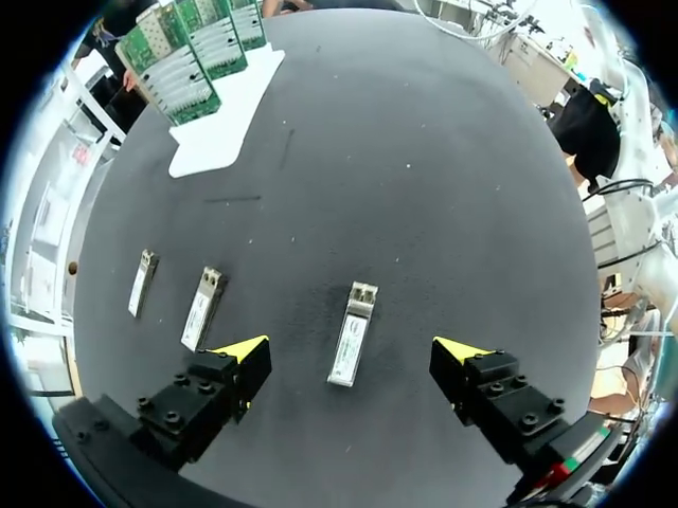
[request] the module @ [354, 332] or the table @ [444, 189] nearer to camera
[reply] the module
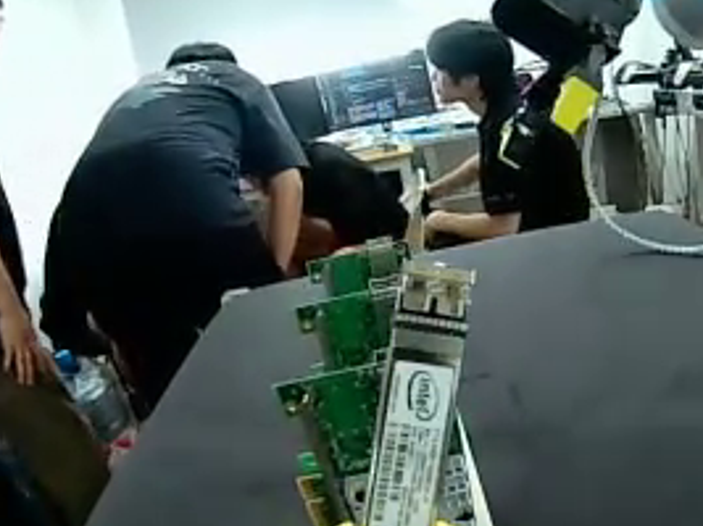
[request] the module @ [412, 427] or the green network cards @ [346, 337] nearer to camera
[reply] the module
